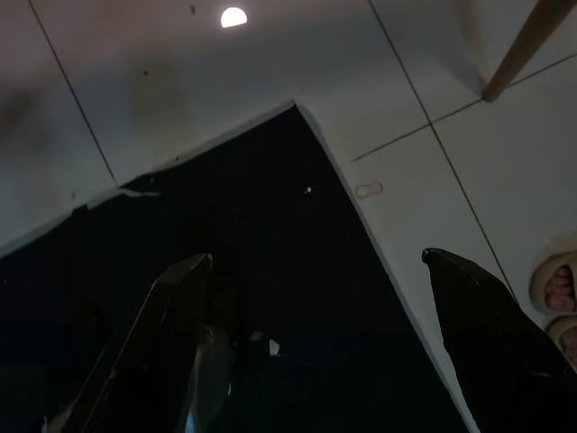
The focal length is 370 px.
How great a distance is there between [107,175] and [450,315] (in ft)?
2.21

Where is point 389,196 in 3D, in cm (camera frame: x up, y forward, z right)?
(2.8, 63.9, 17.6)

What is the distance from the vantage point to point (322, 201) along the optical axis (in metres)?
0.64

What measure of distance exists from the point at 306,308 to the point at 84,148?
49.5 centimetres

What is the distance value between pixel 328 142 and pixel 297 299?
0.919 ft

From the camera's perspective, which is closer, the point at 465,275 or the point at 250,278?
the point at 465,275

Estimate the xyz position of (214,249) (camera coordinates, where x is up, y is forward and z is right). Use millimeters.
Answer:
(-65, 632, -133)

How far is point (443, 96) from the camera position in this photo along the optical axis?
0.65 meters

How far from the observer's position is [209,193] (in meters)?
0.64

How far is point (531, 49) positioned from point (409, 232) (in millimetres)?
323

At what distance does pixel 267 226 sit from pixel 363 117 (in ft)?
0.85

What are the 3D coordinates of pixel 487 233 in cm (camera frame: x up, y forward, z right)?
(-3.7, 63.5, 34.7)

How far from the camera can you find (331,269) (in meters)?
0.63

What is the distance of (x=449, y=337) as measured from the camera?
0.10m

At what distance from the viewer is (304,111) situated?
25.52 inches

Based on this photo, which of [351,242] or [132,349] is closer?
[132,349]

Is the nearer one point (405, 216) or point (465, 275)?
point (465, 275)

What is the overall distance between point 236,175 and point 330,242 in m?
0.20

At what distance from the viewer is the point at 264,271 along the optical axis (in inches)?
24.67

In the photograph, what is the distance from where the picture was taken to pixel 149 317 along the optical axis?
0.07 meters

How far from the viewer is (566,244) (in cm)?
62.8
